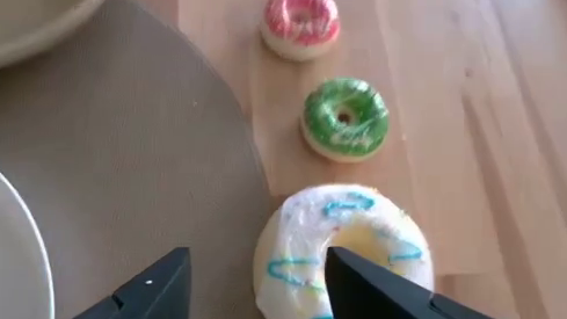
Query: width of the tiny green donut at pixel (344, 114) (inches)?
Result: 1.8 inches.
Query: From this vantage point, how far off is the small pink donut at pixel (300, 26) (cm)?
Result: 21.6 centimeters.
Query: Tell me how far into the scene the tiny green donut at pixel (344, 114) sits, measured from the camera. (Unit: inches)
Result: 7.9 inches.
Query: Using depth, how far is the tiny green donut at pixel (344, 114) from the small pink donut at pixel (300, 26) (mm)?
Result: 60 millimeters.
